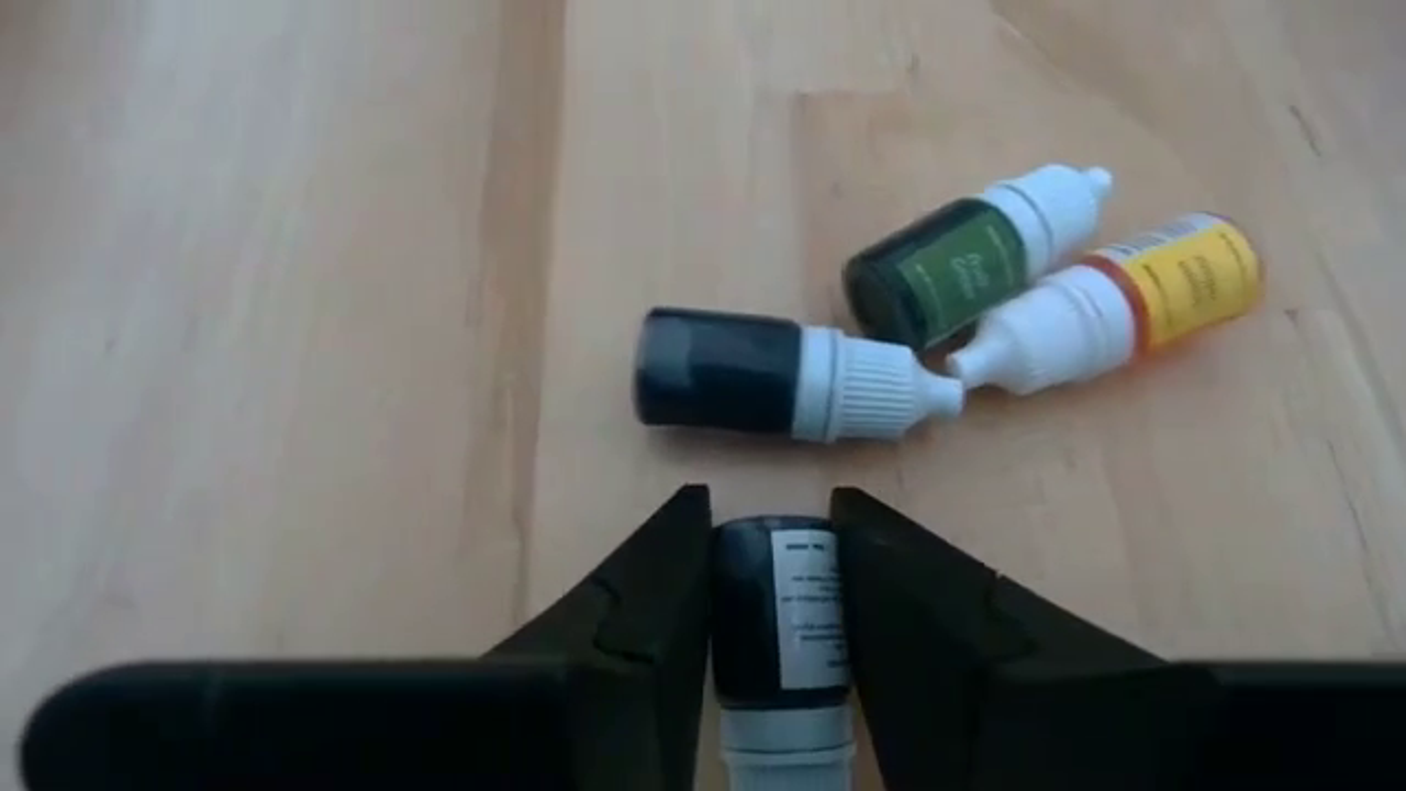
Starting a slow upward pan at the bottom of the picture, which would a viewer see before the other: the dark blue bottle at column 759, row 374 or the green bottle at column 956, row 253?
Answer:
the dark blue bottle
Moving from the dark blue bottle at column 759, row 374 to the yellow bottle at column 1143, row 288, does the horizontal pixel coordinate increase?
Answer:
yes
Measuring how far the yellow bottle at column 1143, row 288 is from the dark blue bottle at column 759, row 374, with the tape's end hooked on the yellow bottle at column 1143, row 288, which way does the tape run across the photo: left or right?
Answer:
left
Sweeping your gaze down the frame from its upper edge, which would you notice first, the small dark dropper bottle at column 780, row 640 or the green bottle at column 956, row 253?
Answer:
the green bottle
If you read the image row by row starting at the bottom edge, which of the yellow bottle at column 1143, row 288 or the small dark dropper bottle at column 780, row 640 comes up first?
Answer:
the small dark dropper bottle
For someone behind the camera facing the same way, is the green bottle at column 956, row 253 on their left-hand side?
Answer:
no
